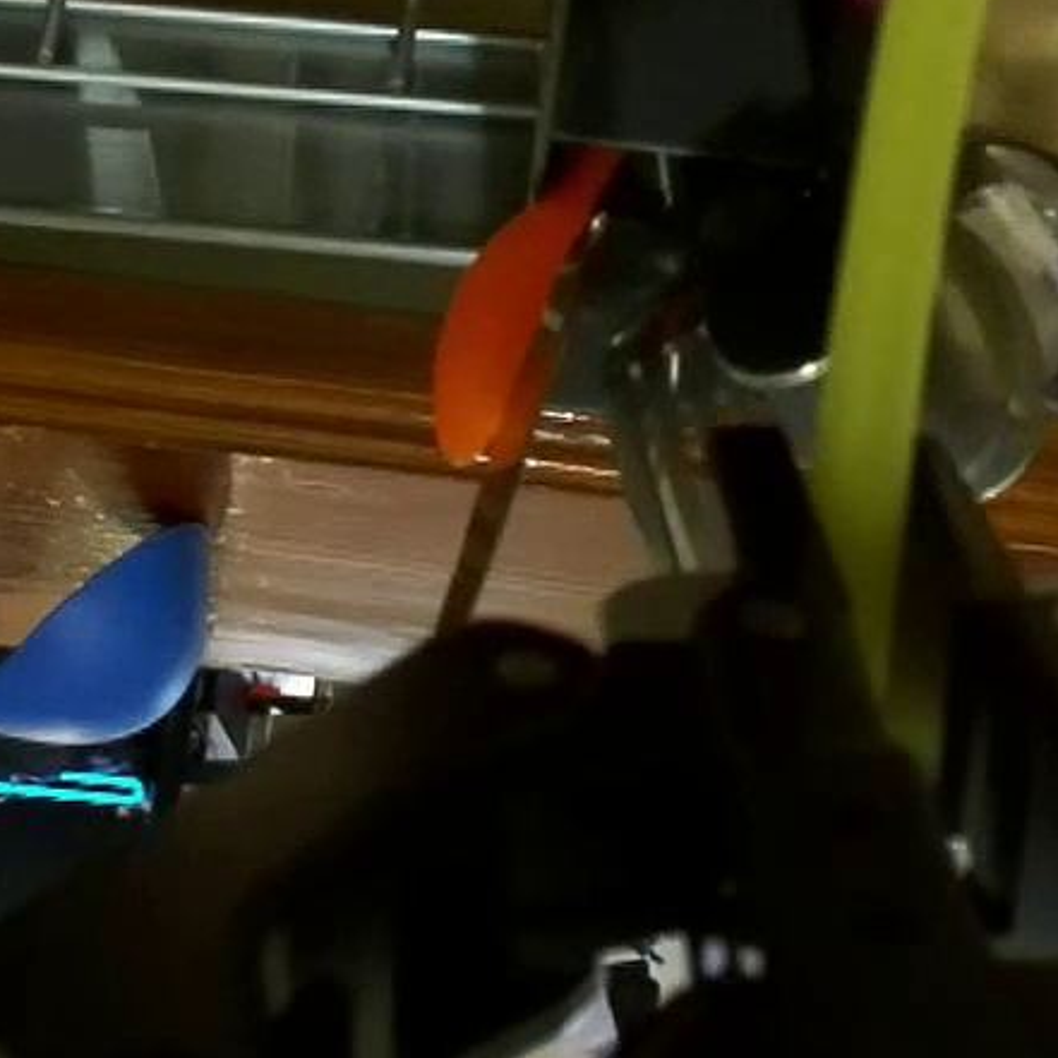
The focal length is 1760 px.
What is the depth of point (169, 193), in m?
0.419
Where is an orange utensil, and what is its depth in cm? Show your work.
Pixel: (493, 334)
Opposite edges: (458, 464), (548, 191)
Size in the image = √((548 − 458)² + (464 − 191)²) = 287 px
Real size ≈ 4.9 cm
Depth = focal length × real size / size in the image = 1760 × 4.9 / 287 = 30.0 cm
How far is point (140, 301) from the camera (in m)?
0.432
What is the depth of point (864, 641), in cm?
13.5
